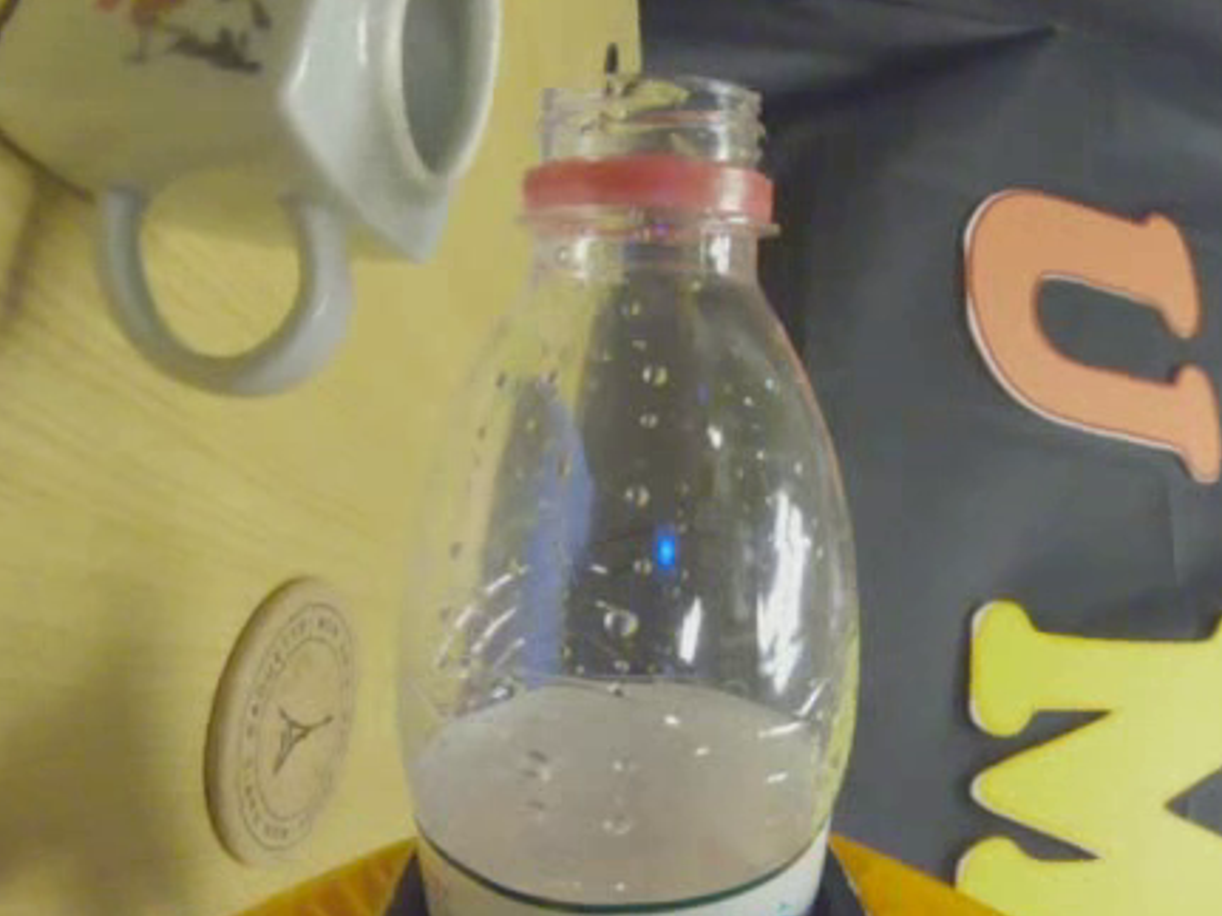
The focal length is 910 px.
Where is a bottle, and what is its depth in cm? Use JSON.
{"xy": [636, 551], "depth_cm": 9.7}
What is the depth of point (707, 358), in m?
0.103
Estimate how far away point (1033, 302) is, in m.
0.789
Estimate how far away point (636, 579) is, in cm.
9.7
